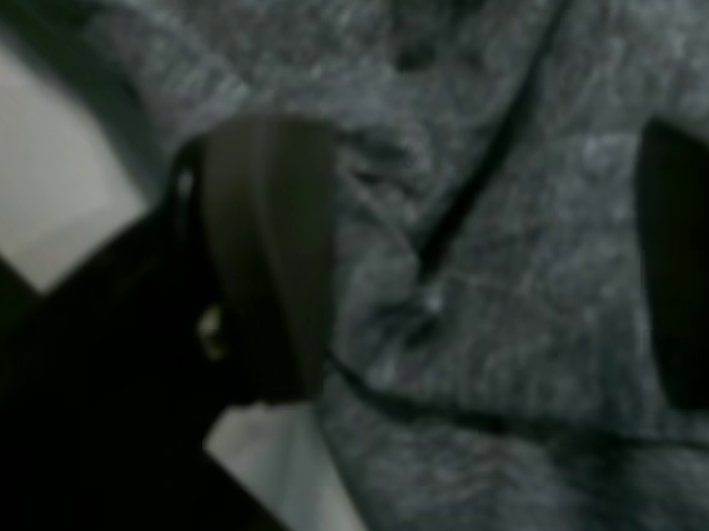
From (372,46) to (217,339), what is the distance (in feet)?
0.23

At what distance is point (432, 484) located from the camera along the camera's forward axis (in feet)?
0.47

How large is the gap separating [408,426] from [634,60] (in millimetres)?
84

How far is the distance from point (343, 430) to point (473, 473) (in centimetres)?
2.8

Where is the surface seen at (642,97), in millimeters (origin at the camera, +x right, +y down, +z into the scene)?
(55, -32, 122)

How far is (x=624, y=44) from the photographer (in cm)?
12.3

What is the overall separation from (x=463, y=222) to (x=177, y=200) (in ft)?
0.20

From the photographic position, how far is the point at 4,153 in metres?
0.18

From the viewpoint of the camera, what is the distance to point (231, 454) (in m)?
0.17

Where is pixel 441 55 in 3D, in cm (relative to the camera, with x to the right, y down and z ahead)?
(1.7, -4.1, 13.1)

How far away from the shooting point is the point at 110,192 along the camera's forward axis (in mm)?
173

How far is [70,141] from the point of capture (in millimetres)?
174

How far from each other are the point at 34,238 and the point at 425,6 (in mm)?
106

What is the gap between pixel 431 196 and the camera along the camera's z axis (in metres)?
0.13

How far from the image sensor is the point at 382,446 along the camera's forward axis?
142mm

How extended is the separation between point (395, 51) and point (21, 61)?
3.72 inches

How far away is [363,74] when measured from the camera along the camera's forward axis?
135 mm

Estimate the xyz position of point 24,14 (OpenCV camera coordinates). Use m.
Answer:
(-0.076, -0.060, 0.175)
